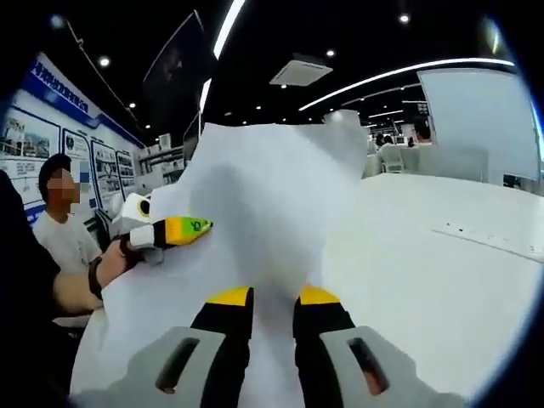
Input: Estimate the distance from the camera to the point at (174, 166). In centimeters, please.
Output: about 421.8 centimetres
Input: How far is it from the point at (359, 274) over to the point at (172, 163), in centimeters?
Output: about 504.8 centimetres
Input: What is the Euclidean distance between the point at (376, 297) and the point at (337, 283), in centimeters?
Output: about 5.2 centimetres
Input: Looking at this photo, what's the depth of the point at (172, 163), in centimeters?
Output: about 419.7 centimetres
Input: Is the separation between the point at (337, 283) and the camera under 40 centimetres?
Output: yes
Input: How far off is the point at (376, 297) from whoever took this picture, in centimeters?
Output: about 14.5 centimetres
